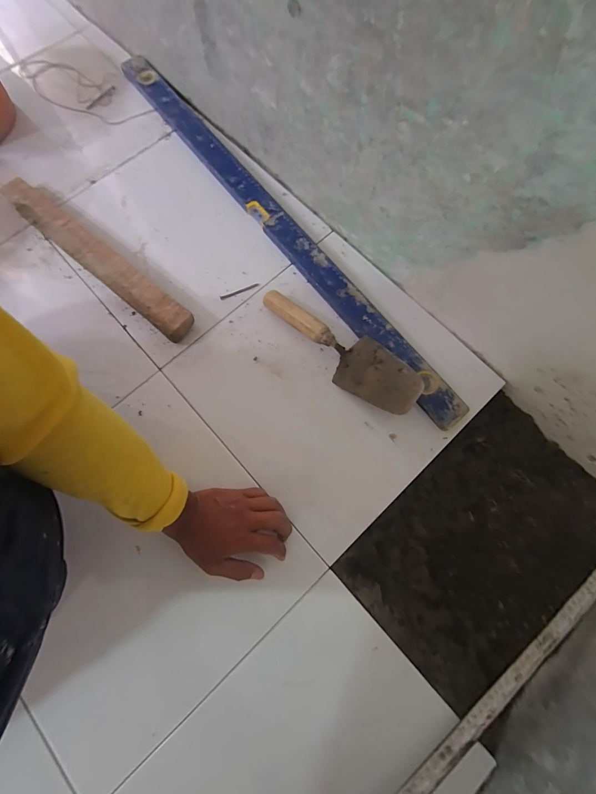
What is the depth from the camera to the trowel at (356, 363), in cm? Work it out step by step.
Edge pixels: (262, 302), (424, 389)
Physical size across the view ≈ 28.5 cm
Apparent size = √((424 − 262)² + (389 − 302)²) = 184 px
Focal length ≈ 320 px
Distance from the camera = focal length × physical size / apparent size = 320 × 28.5 / 184 = 49.6 cm
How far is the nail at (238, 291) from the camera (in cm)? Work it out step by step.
Edge pixels: (219, 299), (259, 284)
Physical size across the view ≈ 7.4 cm
Apparent size = √((259 − 219)² + (299 − 284)²) = 43 px
Distance from the camera = focal length × physical size / apparent size = 320 × 7.4 / 43 = 55.1 cm
